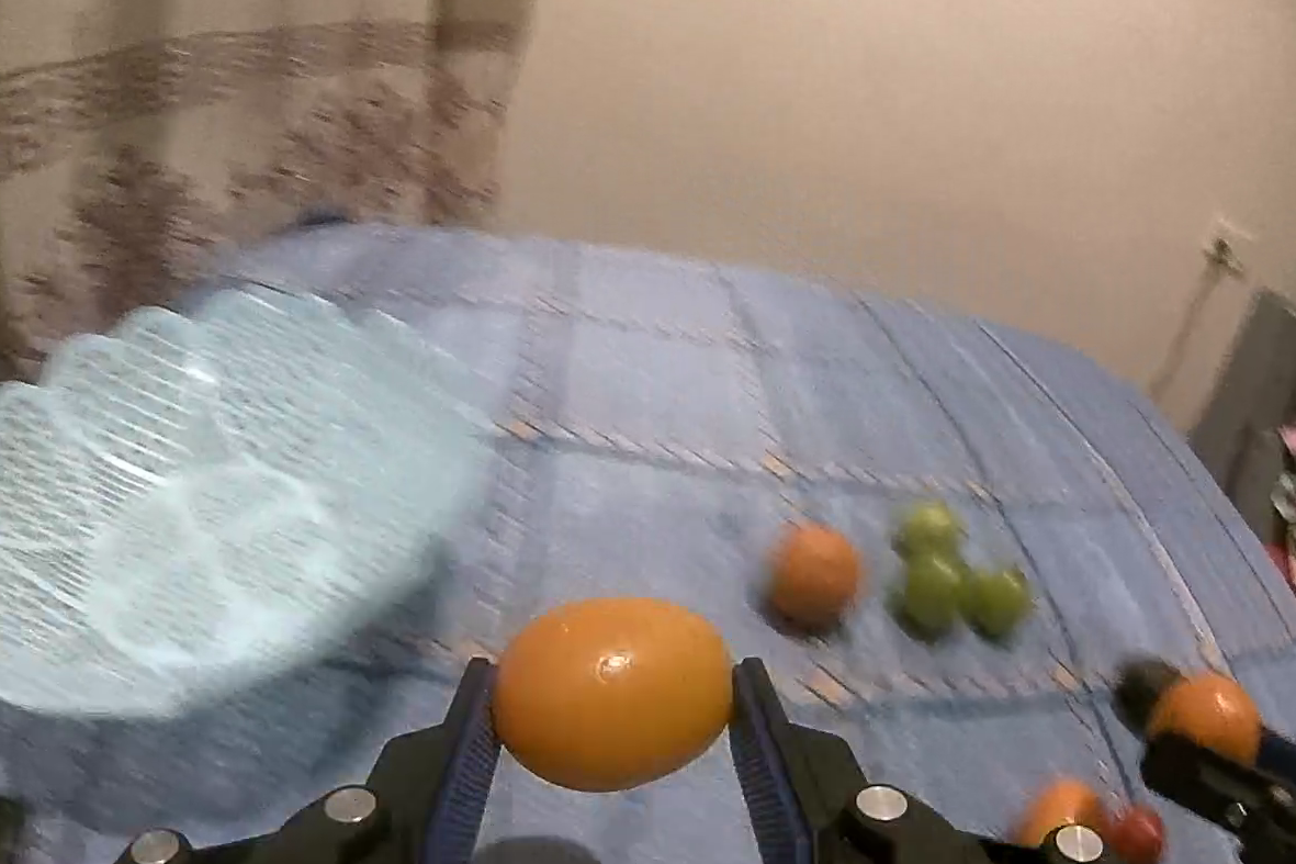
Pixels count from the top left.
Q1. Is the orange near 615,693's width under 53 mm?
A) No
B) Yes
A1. B

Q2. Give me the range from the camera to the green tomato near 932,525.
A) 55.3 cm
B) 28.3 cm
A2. B

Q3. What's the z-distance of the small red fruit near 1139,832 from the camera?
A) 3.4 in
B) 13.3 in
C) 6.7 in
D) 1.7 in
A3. C

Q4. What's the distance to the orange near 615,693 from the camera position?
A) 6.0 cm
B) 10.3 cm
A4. B

